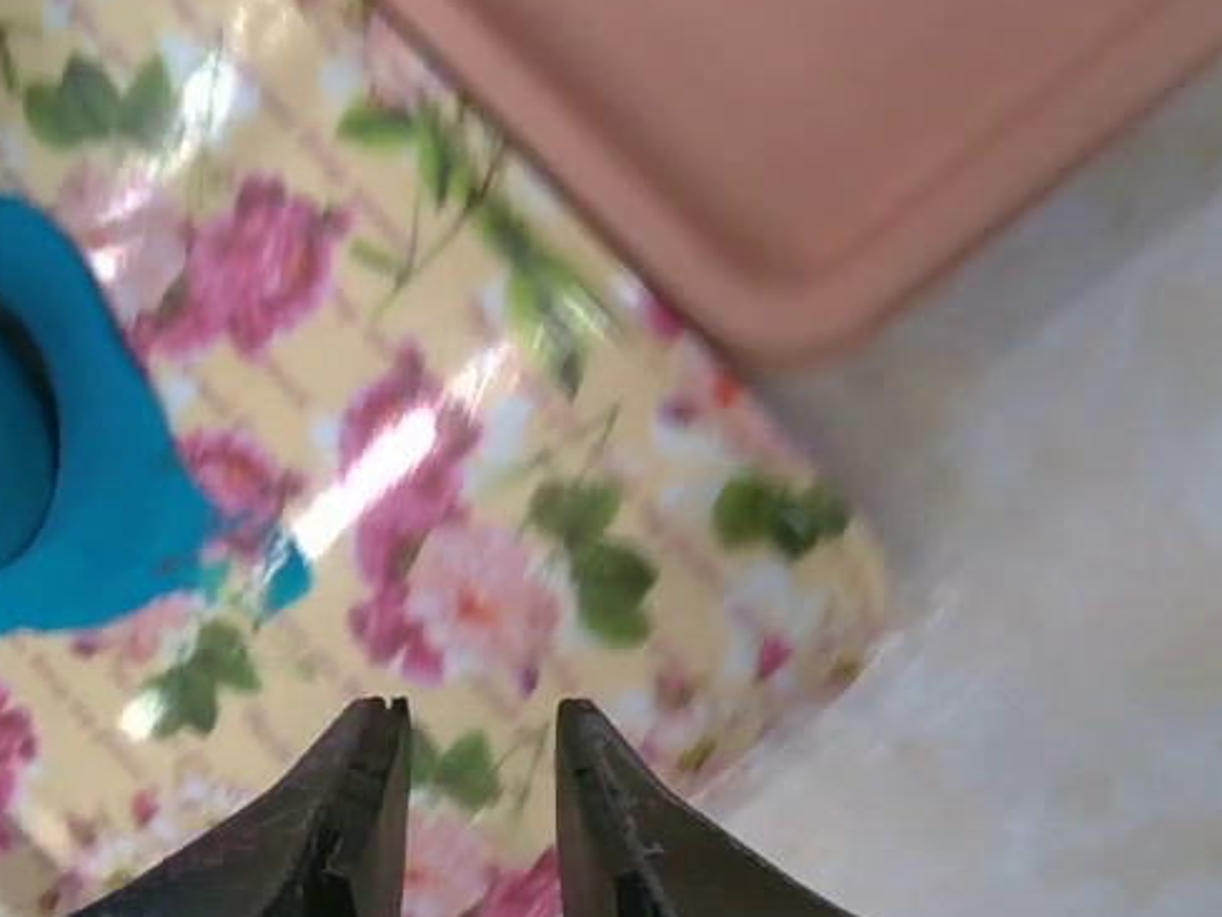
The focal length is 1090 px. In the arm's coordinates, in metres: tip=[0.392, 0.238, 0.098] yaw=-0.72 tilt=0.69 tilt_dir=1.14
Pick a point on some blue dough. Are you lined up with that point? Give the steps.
Blue dough: pixel (108, 557)
Where the gripper would land if lowered straight down: (567, 603)
Offset right in the picture ≈ -0.105 m
Offset up in the picture ≈ 0.004 m
Picture right, in the arm's axes = (cos(yaw), sin(yaw)) = (cos(-0.72), sin(-0.72)) = (0.752, -0.659)
Picture up, in the arm's axes = (-sin(yaw), cos(yaw)) = (0.659, 0.752)
Move = offset right × picture right + offset up × picture up = -0.105 × (0.752, -0.659) + 0.004 × (0.659, 0.752) = (-0.076, 0.072) m
Target = tip + move = (0.392, 0.238) + (-0.076, 0.072) = (0.316, 0.310) m
Distance to move = √((-0.076)² + 0.072²) = 0.105 m
Lined up (within 0.02 m)? 0.105 ≥ 0.02, so no
